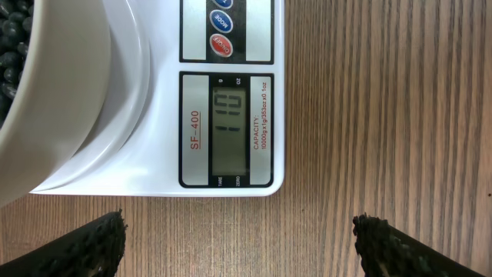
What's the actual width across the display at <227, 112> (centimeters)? Probably around 1.9 centimeters.
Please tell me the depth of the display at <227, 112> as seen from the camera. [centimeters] It's 14.7 centimeters away.
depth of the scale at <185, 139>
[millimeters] Roughly 146 millimeters.
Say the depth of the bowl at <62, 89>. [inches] Its depth is about 3.1 inches.
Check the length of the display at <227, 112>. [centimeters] Approximately 5.1 centimeters.
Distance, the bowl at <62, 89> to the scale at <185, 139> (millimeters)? Around 72 millimeters, point to point.
